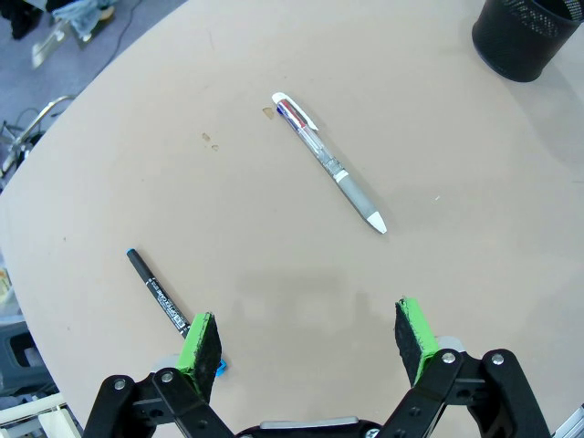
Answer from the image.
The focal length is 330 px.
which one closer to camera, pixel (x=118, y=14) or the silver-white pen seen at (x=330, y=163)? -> The silver-white pen seen at (x=330, y=163)
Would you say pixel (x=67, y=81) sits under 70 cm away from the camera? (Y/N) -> N
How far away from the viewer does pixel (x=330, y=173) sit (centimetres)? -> Around 24.9 cm
